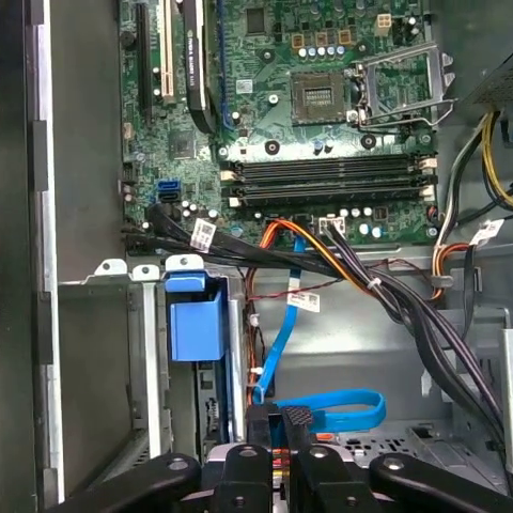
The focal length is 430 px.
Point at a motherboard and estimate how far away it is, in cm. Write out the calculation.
Pixel: (270, 109)
Edges: (123, 122), (434, 122)
Size in pixels = 434 − 123 = 311 px
Physical size ≈ 24.1 cm
Depth = focal length × physical size ÷ size in pixels = 430 × 24.1 ÷ 311 = 33.3 cm
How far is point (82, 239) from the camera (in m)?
0.250
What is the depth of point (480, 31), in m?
0.262
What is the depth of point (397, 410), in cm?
33.8
